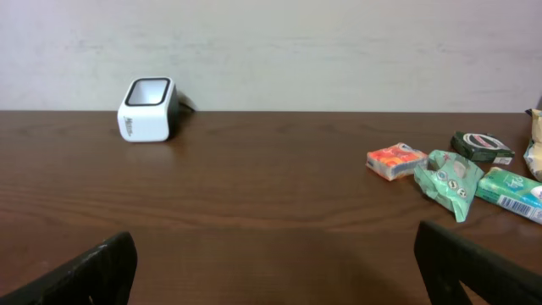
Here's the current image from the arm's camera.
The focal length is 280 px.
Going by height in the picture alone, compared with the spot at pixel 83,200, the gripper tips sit lower.
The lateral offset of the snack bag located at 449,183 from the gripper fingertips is 22.4 centimetres right.
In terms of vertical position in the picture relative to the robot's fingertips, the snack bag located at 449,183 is further up.
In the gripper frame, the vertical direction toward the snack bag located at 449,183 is down.
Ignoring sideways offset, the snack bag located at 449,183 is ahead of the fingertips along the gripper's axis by 22.3 centimetres.
